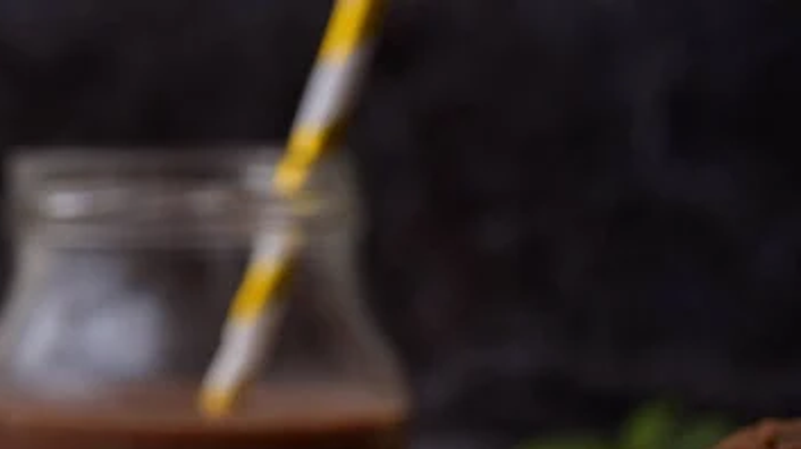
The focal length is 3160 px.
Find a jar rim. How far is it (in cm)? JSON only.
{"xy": [171, 193], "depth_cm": 59.7}
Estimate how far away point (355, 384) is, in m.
0.62
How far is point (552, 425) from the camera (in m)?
0.80
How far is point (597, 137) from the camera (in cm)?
76.7
